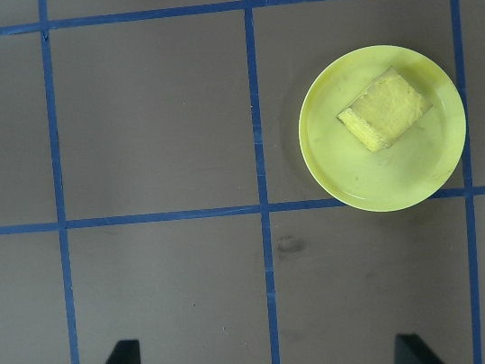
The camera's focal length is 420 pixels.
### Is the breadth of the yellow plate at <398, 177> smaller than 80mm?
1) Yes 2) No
2) No

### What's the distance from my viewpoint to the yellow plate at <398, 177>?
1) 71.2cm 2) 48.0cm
2) 48.0cm

